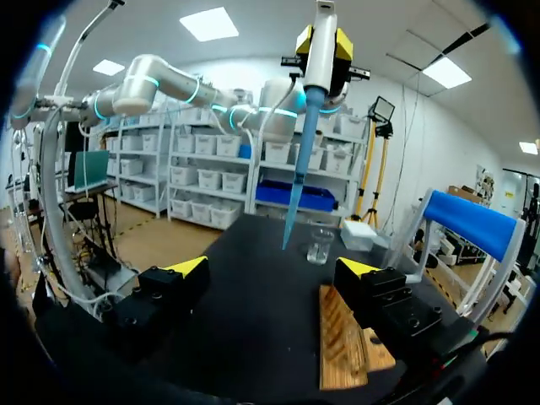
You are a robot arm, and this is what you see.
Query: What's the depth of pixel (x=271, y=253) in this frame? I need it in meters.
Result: Looks like 0.491 meters.
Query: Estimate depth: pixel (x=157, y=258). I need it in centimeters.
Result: It's 137.2 centimeters away.
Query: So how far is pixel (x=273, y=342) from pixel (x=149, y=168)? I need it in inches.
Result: Roughly 132.6 inches.
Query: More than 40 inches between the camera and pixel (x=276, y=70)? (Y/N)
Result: Y
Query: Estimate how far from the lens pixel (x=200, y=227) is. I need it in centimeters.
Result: Roughly 220.4 centimeters from the viewpoint.
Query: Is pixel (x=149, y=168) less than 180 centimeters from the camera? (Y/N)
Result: N
